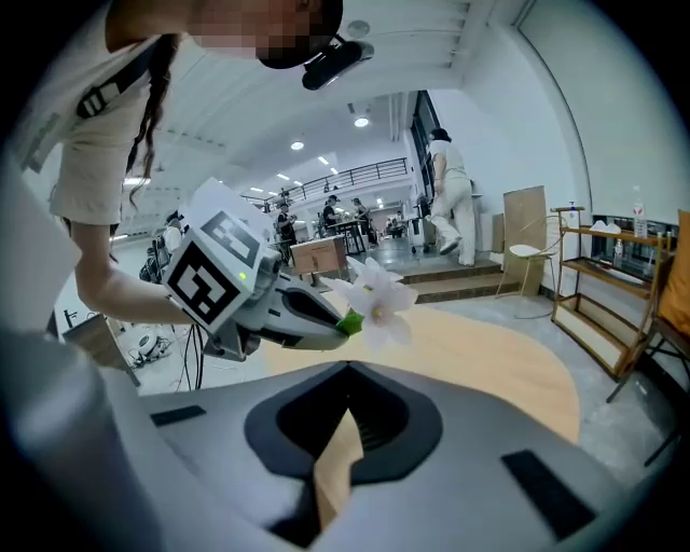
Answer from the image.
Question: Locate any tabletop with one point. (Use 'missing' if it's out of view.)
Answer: <491, 362>

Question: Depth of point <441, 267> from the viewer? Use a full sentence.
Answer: Judging by eye, point <441, 267> is 1.81 m from the camera.

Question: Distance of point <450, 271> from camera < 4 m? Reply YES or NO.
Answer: YES

